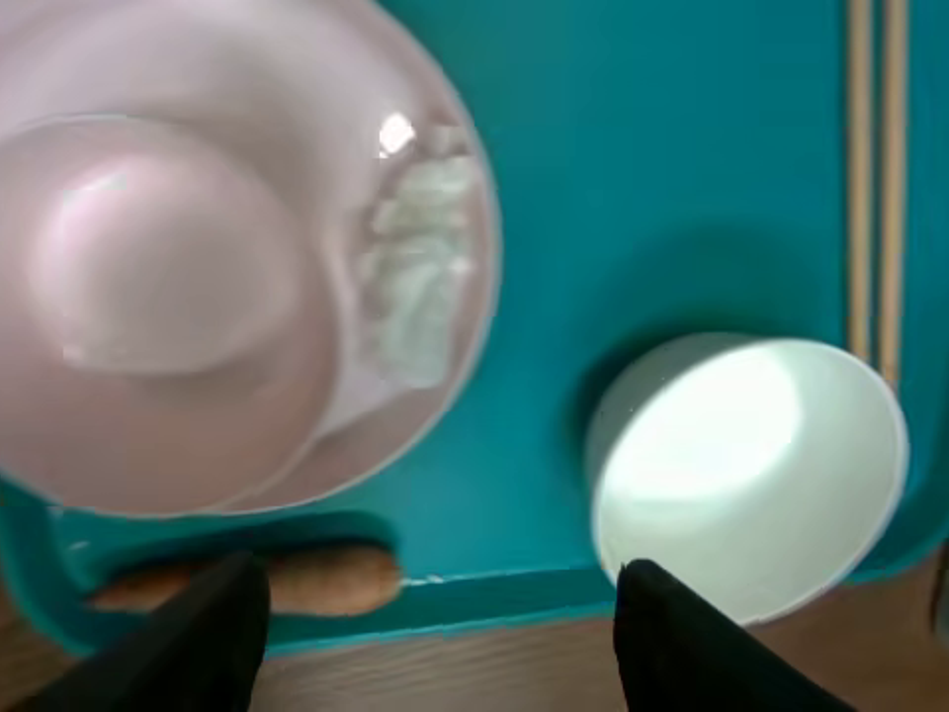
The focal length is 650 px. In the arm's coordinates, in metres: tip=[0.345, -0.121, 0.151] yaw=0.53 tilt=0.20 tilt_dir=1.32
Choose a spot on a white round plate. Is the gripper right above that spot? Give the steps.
White round plate: at (426, 137)
Where the gripper would land: (386, 339)
Error right in the image ~ 0.014 m
Error up in the image ~ 0.065 m
Image right, in the arm's axes = (cos(yaw), sin(yaw)) = (cos(0.53), sin(0.53)) = (0.863, 0.506)
Image up, in the arm's axes = (-sin(yaw), cos(yaw)) = (-0.506, 0.863)
Move = error right * image right + error up * image up = 0.014 * (0.863, 0.506) + 0.065 * (-0.506, 0.863) = (-0.021, 0.063) m
New position = tip + move = (0.345, -0.121) + (-0.021, 0.063) = (0.324, -0.058) m
Length of the move = sqrt((-0.021)**2 + 0.063**2) = 0.066 m
Lined up (within 0.02 m)? 0.066 >= 0.02, so no
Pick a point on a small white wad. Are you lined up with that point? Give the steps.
Small white wad: at (412, 267)
Where the gripper would land: (386, 339)
Error right in the image ~ 0.009 m
Error up in the image ~ 0.024 m
Image right, in the arm's axes = (cos(yaw), sin(yaw)) = (cos(0.53), sin(0.53)) = (0.863, 0.506)
Image up, in the arm's axes = (-sin(yaw), cos(yaw)) = (-0.506, 0.863)
Move = error right * image right + error up * image up = 0.009 * (0.863, 0.506) + 0.024 * (-0.506, 0.863) = (-0.004, 0.025) m
New position = tip + move = (0.345, -0.121) + (-0.004, 0.025) = (0.341, -0.096) m
Length of the move = sqrt((-0.004)**2 + 0.025**2) = 0.025 m
Lined up (within 0.02 m)? 0.025 >= 0.02, so no
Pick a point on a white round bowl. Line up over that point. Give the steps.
White round bowl: at (750, 475)
Where the gripper would land: (386, 339)
Error right in the image ~ 0.156 m
Error up in the image ~ -0.070 m
Image right, in the arm's axes = (cos(yaw), sin(yaw)) = (cos(0.53), sin(0.53)) = (0.863, 0.506)
Image up, in the arm's axes = (-sin(yaw), cos(yaw)) = (-0.506, 0.863)
Move = error right * image right + error up * image up = 0.156 * (0.863, 0.506) + (-0.070) * (-0.506, 0.863) = (0.170, 0.019) m
New position = tip + move = (0.345, -0.121) + (0.170, 0.019) = (0.515, -0.102) m
Length of the move = sqrt(0.170**2 + 0.019**2) = 0.171 m
Lined up before moving (within 0.02 m)? 0.171 >= 0.02, so no
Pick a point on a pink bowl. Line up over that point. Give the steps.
Pink bowl: at (107, 258)
Where the gripper would land: (386, 339)
Error right in the image ~ -0.092 m
Error up in the image ~ 0.026 m
Image right, in the arm's axes = (cos(yaw), sin(yaw)) = (cos(0.53), sin(0.53)) = (0.863, 0.506)
Image up, in the arm's axes = (-sin(yaw), cos(yaw)) = (-0.506, 0.863)
Move = error right * image right + error up * image up = -0.092 * (0.863, 0.506) + 0.026 * (-0.506, 0.863) = (-0.093, -0.024) m
New position = tip + move = (0.345, -0.121) + (-0.093, -0.024) = (0.252, -0.145) m
Length of the move = sqrt((-0.093)**2 + (-0.024)**2) = 0.096 m
Lined up before moving (within 0.02 m)? 0.096 >= 0.02, so no
